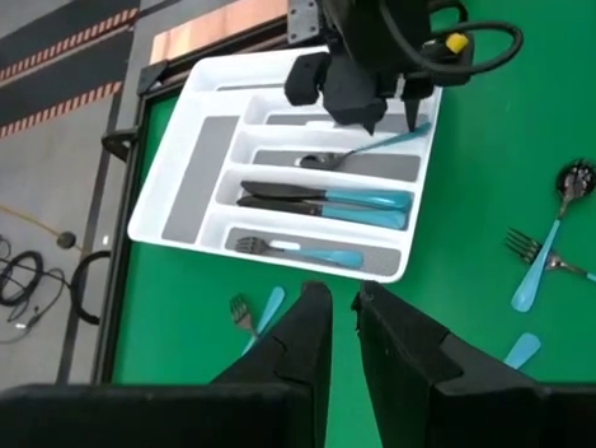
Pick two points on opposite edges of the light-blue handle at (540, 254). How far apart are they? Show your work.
True size ≈ 9.5 cm
Opposite edges: (518, 311), (554, 221)
Size in pixels = √((554 - 518)² + (311 - 221)²) = 97 px
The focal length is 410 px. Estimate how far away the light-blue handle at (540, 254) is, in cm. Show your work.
Depth = focal length × true size / size in pixels = 410 × 9.5 / 97 = 40.2 cm
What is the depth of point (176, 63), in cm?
72.0
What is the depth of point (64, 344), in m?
1.80
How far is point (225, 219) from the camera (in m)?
0.54
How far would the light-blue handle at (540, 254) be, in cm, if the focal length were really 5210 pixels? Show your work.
Depth = focal length × true size / size in pixels = 5210 × 9.5 / 97 = 510.3 cm
